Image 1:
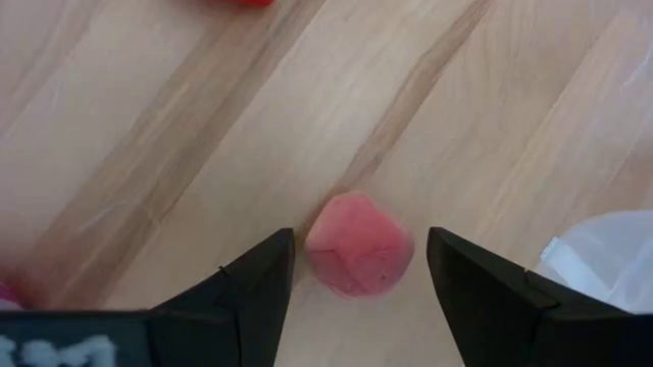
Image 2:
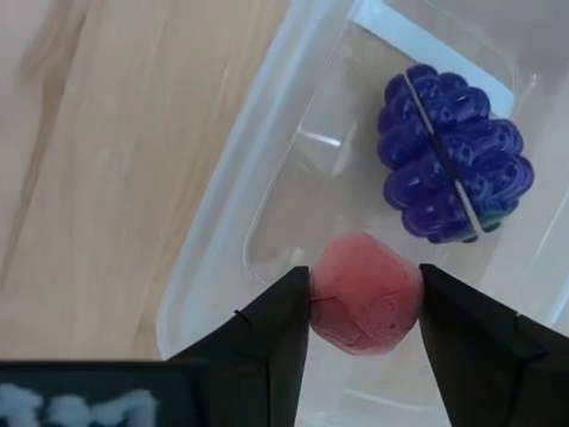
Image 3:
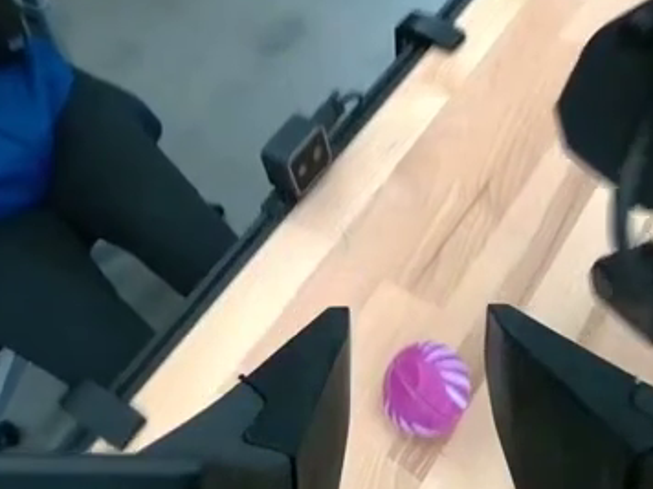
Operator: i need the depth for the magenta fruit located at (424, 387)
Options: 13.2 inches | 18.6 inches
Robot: 13.2 inches
